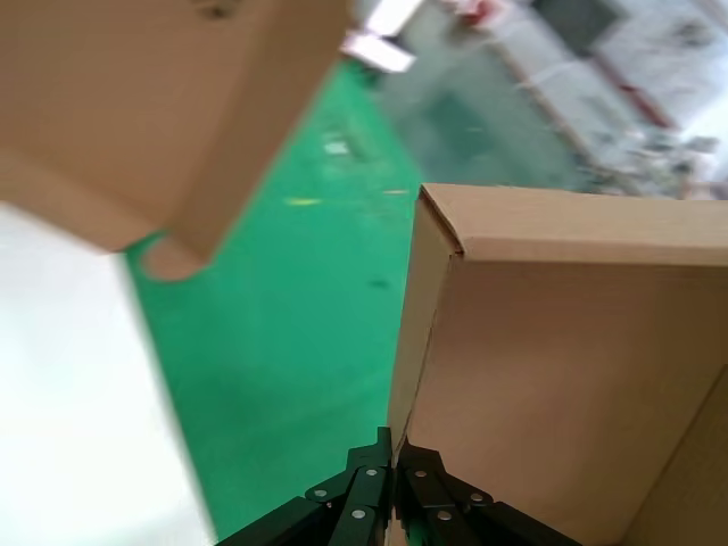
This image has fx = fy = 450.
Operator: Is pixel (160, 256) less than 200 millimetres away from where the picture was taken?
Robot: No.
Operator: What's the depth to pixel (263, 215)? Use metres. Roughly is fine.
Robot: 0.50 metres.
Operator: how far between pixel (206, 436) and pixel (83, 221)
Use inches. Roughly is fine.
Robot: 8 inches.
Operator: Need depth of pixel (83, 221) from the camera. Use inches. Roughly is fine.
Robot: 14 inches.
